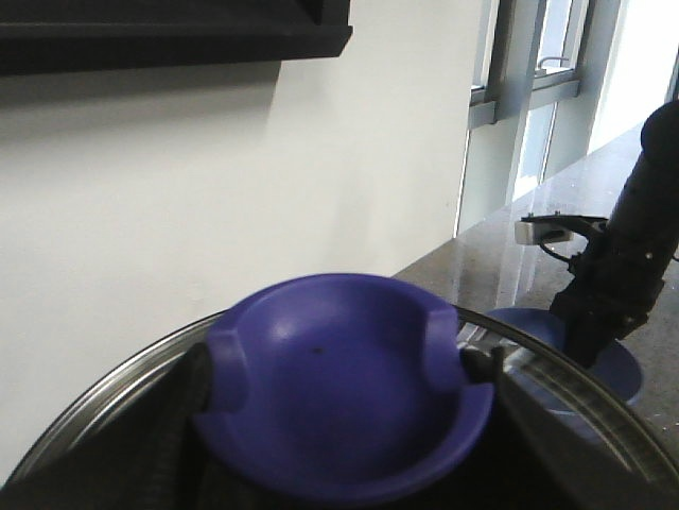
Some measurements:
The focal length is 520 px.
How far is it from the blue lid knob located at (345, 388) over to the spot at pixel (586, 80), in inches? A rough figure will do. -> Roughly 89 inches.
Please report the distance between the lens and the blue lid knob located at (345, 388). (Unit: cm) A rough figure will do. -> I'd say 11 centimetres.
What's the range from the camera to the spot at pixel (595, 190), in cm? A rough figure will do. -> It's roughly 106 centimetres from the lens.
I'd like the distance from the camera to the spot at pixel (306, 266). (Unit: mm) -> Close to 554 millimetres.
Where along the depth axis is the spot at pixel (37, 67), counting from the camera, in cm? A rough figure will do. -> 25 centimetres.
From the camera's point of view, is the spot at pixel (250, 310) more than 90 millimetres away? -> yes
